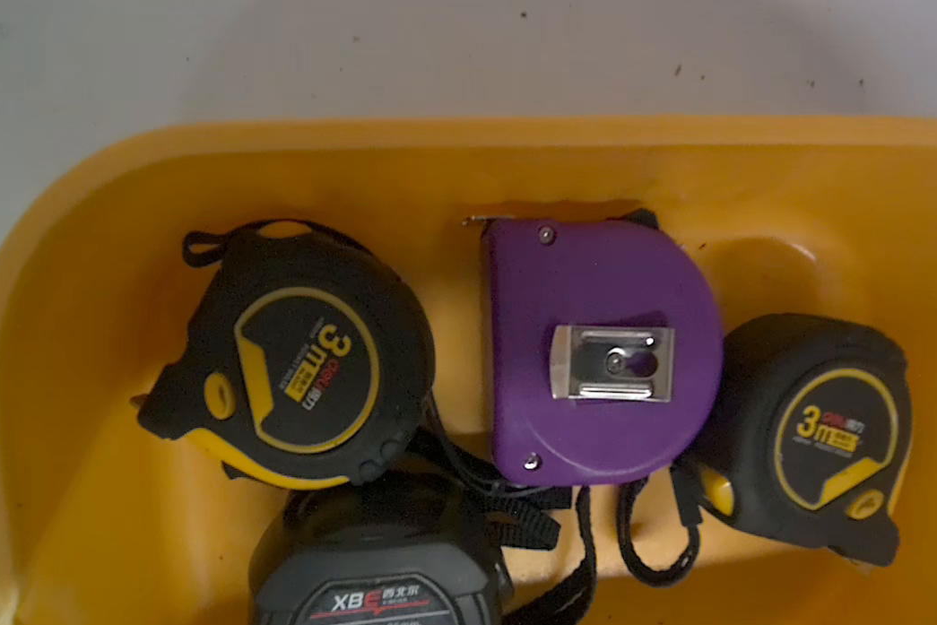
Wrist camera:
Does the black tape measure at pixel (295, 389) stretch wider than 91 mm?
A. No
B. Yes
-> A
